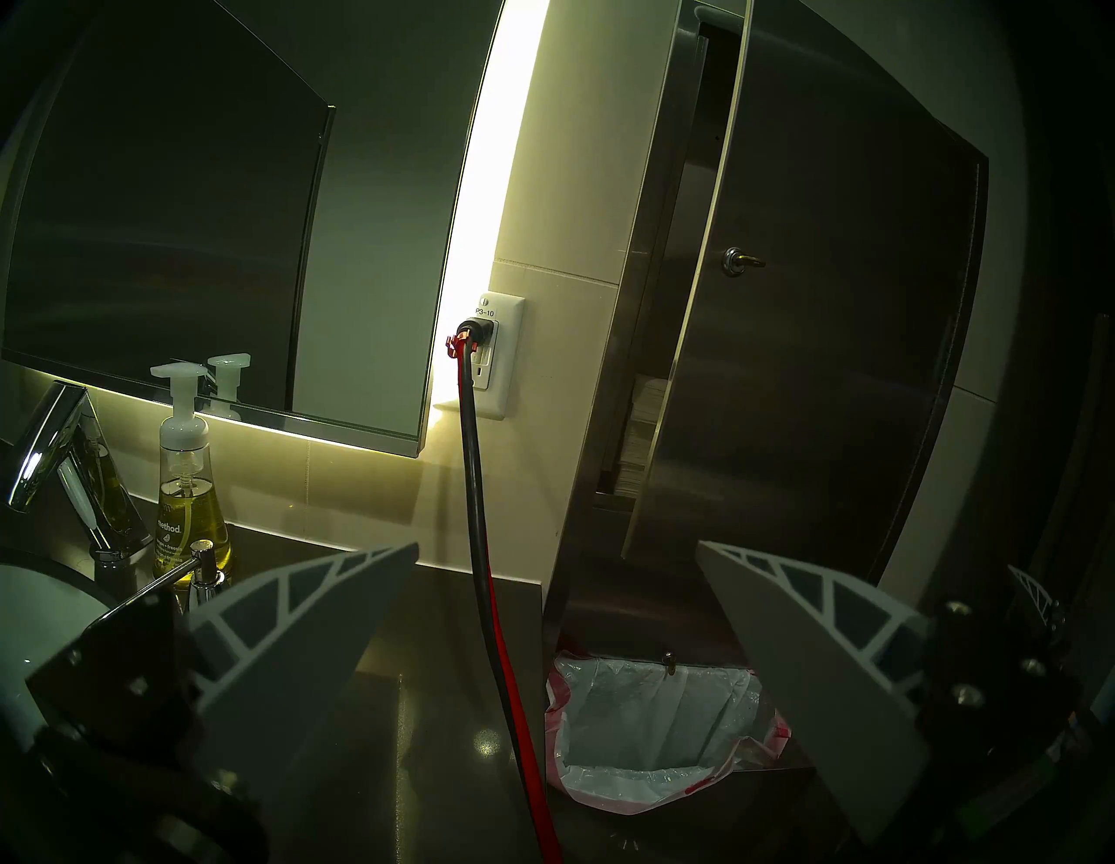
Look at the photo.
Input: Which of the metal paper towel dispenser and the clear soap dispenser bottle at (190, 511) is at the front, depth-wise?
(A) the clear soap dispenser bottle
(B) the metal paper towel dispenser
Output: A
